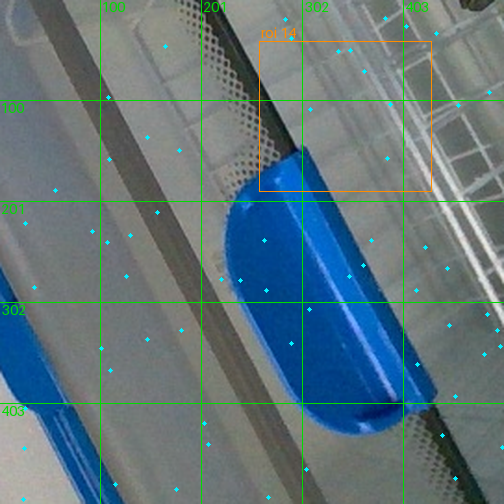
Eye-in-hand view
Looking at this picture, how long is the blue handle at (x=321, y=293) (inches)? 3.0 in
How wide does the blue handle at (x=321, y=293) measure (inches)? 1.4 in
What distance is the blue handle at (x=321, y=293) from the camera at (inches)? 8.0 in
